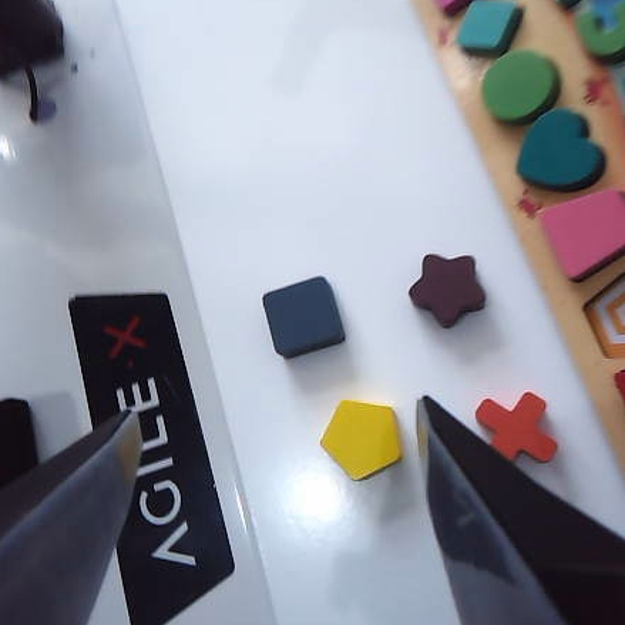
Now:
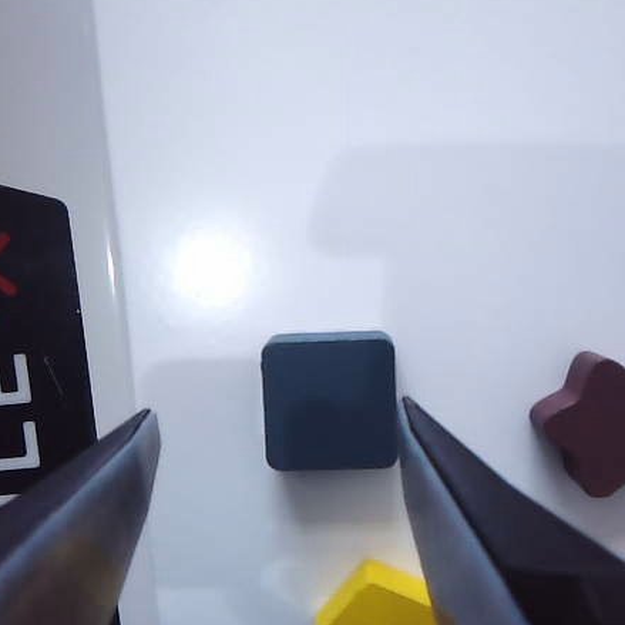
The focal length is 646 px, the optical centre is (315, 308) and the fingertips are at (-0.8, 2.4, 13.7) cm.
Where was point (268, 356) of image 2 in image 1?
[266, 299]
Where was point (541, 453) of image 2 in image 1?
[419, 314]
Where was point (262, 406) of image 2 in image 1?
[268, 326]
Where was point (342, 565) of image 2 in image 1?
[330, 408]
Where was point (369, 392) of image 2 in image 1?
[318, 301]
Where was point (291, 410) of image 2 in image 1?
[283, 321]
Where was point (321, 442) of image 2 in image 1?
[300, 332]
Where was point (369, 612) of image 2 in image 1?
[345, 416]
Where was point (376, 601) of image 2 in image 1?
[347, 409]
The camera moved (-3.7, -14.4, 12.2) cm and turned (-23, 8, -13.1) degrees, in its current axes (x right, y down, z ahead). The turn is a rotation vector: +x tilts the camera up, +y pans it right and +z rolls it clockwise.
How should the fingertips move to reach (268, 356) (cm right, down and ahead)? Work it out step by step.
Match in image 1: (266, 299)
Lens distortion: small
With the camera's turn undone = (266, 299) rotated by (23, -8, 13.1) degrees = (200, -2)
Shift in y = -2 - 356 = -358 px
Pixels from centre = -2 - 308 = -310 px
Depth = (focal length * move down - pixels from centre * move ahead) / shift = (646 * (-14.4) - (-310) * 12.2) / (-358) = (-9302.4 - (-3782)) / (-358) = -5520.4 / (-358) = 15.4 cm
Right of the camera = (x - centre x) * depth / focal length = (268 - 315) * 15.4 / 646 = -1.1 cm
Down from the camera = (y - centre y) * depth / focal length = (356 - 308) * 15.4 / 646 = 1.1 cm
From the fingertips = (right, down, depth) - fingertips = (-1.1, 1.1, 15.4) - (-0.8, 2.4, 13.7) = (-0.3, -1.3, 1.7) cm
Between the fingers? no
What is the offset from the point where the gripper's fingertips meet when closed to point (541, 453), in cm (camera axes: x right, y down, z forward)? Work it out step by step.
Match in image 1: (419, 314)
Lens distortion: small
With the camera's turn undone = (419, 314) rotated by (23, -8, 13.1) degrees = (359, 60)
Shift in y = 60 - 453 = -393 px
Pixels from centre = 60 - 308 = -248 px
Depth = (focal length * move down - pixels from centre * move ahead) / shift = (646 * (-14.4) - (-248) * 12.2) / (-393) = (-9302.4 - (-3025.6)) / (-393) = -6276.8 / (-393) = 16.0 cm
Right of the camera = (x - centre x) * depth / focal length = (541 - 315) * 16.0 / 646 = 5.6 cm
Down from the camera = (y - centre y) * depth / focal length = (453 - 308) * 16.0 / 646 = 3.6 cm
From the fingertips = (right, down, depth) - fingertips = (5.6, 3.6, 16.0) - (-0.8, 2.4, 13.7) = (6.4, 1.2, 2.3) cm
Between the fingers? no
